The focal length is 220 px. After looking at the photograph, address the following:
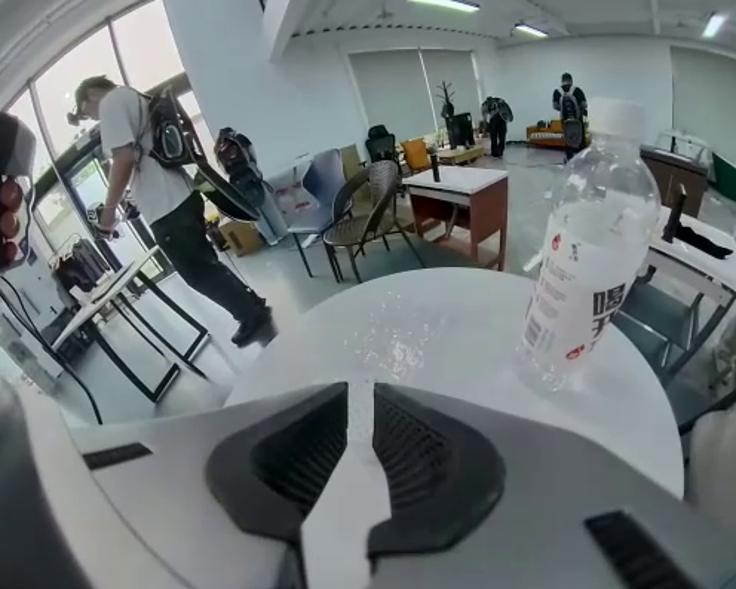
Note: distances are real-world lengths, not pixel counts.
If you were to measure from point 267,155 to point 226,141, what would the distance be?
1.122 metres

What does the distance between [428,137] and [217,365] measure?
16.541 feet

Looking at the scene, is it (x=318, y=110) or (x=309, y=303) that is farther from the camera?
(x=318, y=110)

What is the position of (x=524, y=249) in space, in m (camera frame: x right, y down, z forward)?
(1.377, -0.371, 1.713)

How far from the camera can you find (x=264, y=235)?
2.645 meters

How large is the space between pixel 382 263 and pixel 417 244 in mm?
344

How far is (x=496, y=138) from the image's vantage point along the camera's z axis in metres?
3.606

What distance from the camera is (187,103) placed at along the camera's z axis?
2.109m

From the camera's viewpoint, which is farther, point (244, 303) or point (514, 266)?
point (514, 266)

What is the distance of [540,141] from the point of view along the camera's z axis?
379.5cm

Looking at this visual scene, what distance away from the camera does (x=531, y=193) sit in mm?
2394

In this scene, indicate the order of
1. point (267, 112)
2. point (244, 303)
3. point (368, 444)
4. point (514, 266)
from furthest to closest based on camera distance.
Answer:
1. point (267, 112)
2. point (514, 266)
3. point (244, 303)
4. point (368, 444)

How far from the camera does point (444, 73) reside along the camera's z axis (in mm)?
3269

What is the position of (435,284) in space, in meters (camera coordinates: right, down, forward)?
(0.099, -0.015, 0.322)

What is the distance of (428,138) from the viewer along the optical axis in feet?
12.777

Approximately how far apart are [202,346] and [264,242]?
167.4cm

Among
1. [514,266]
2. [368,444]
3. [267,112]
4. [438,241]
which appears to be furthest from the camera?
[267,112]

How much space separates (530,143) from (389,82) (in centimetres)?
372.9

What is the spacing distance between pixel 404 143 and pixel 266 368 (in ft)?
12.899

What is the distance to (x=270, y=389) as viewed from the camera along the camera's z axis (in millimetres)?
266

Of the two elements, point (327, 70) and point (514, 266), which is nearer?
point (514, 266)

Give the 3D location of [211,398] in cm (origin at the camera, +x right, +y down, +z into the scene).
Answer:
(-92.3, 63.5, 111.9)

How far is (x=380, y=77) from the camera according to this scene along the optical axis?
2933 millimetres
